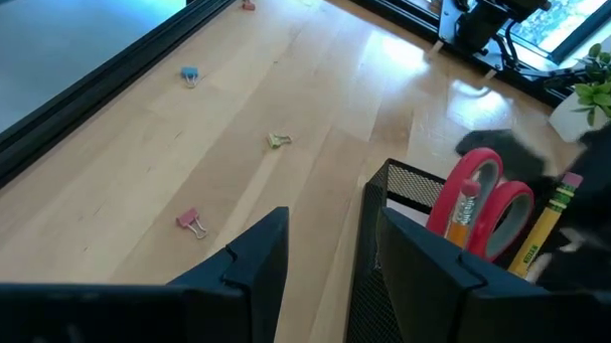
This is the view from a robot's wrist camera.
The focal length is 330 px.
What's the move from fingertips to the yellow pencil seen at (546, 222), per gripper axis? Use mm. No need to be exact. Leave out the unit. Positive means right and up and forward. [127, -38, 65]
